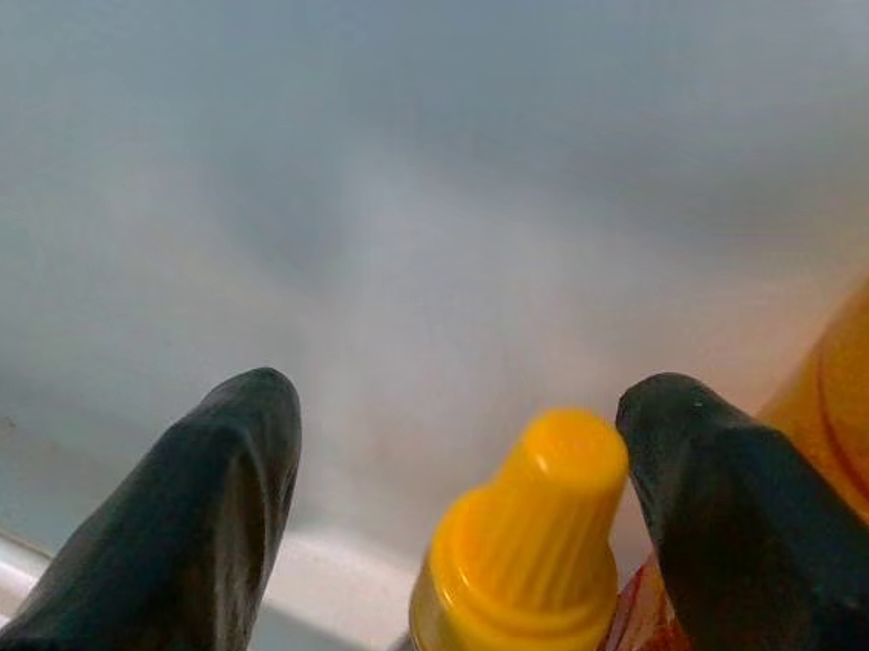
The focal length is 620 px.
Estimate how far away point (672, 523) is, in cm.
7.9
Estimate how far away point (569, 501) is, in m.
0.074
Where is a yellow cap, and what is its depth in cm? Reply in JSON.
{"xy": [520, 553], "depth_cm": 7.6}
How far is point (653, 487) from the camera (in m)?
0.083
